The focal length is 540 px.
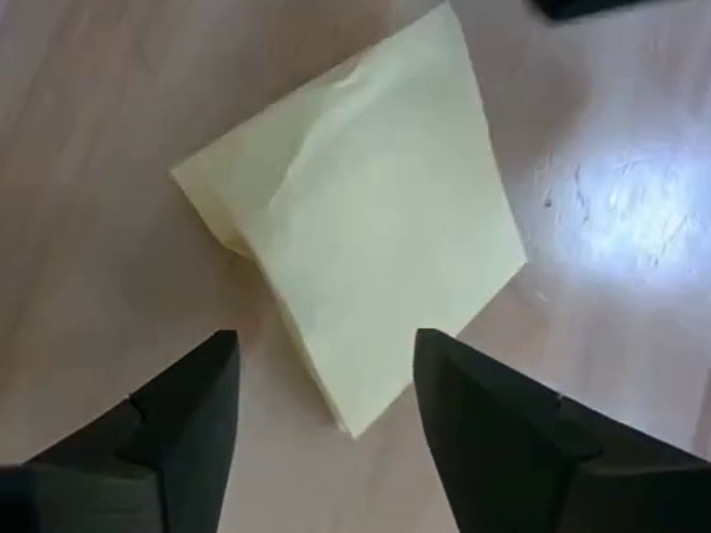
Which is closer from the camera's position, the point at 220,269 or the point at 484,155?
the point at 220,269

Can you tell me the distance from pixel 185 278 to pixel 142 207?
19mm

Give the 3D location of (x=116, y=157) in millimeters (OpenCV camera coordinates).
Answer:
(-52, -24, 111)

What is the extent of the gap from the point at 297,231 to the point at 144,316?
40mm

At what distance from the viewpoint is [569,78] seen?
18.2cm

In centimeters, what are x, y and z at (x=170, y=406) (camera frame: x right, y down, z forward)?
(-2.5, 1.9, 6.9)

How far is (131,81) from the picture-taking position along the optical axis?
112mm

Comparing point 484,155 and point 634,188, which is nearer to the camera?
point 484,155

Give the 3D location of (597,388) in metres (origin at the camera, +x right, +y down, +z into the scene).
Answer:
(0.083, 0.042, 0.197)

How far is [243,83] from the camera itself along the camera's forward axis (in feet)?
0.408

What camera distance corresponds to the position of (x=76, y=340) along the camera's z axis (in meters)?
0.108

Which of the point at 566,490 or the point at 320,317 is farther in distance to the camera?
the point at 320,317

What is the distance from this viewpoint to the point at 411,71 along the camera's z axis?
13.9 centimetres

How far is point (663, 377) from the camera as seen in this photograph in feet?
0.709

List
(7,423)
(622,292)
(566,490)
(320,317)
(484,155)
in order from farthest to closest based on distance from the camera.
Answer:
(622,292) > (484,155) > (320,317) > (7,423) > (566,490)

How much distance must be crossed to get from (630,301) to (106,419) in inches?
7.47

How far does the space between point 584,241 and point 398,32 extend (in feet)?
0.318

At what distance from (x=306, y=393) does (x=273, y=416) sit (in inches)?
0.41

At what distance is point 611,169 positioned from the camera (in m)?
0.195

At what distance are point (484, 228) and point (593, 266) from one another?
0.185 ft

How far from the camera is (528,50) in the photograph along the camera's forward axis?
0.172 meters

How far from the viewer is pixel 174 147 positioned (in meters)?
0.117

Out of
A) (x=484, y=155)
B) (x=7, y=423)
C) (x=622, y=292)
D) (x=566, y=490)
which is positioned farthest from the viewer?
(x=622, y=292)
